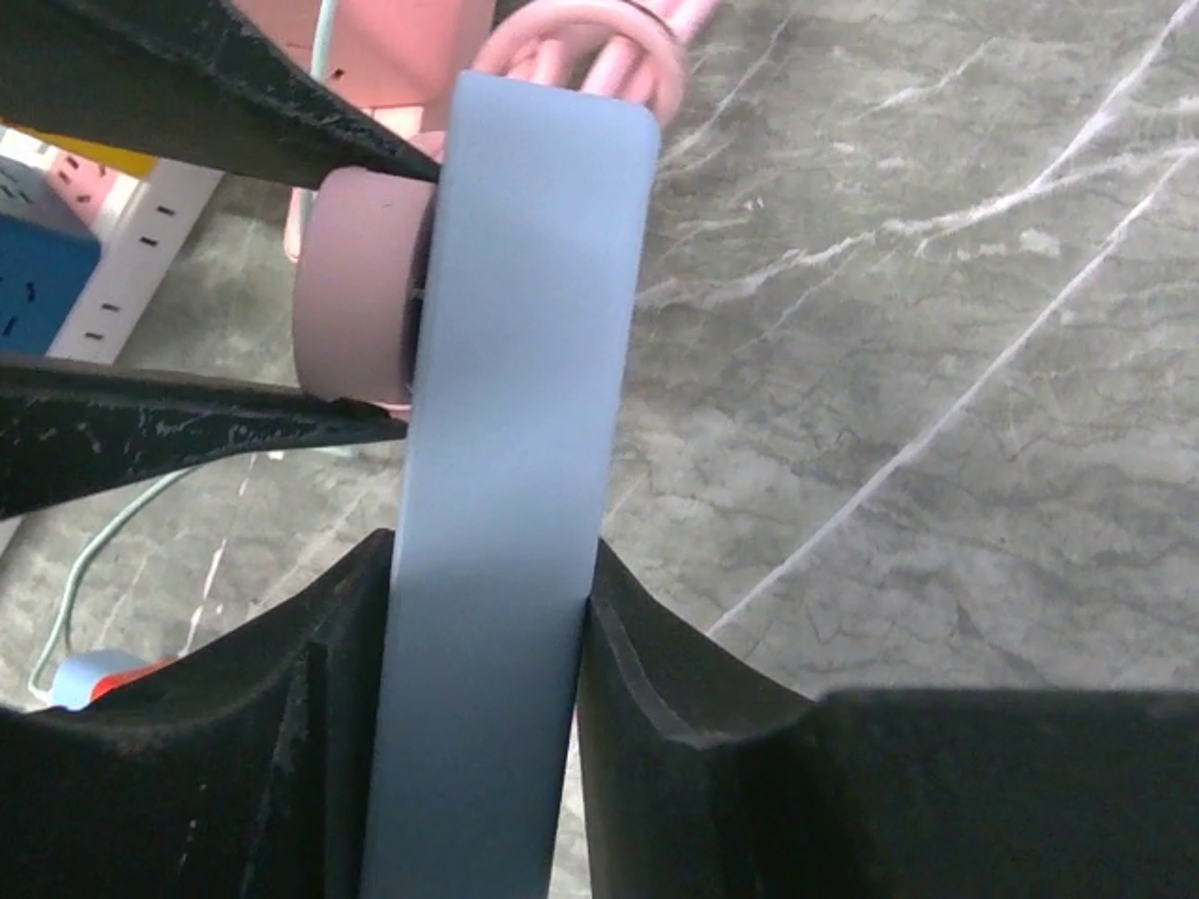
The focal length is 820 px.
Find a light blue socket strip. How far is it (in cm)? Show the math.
Location: (547, 176)
Opposite edges: (405, 483), (602, 513)
Size in pixels = √((602 − 405)² + (513 − 483)²) = 199 px
Actual size ≈ 2.6 cm
Depth = focal length × actual size ÷ size in pixels = 820 × 2.6 ÷ 199 = 10.7 cm
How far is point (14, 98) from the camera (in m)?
0.116
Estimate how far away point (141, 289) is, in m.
0.304
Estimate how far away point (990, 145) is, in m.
0.195
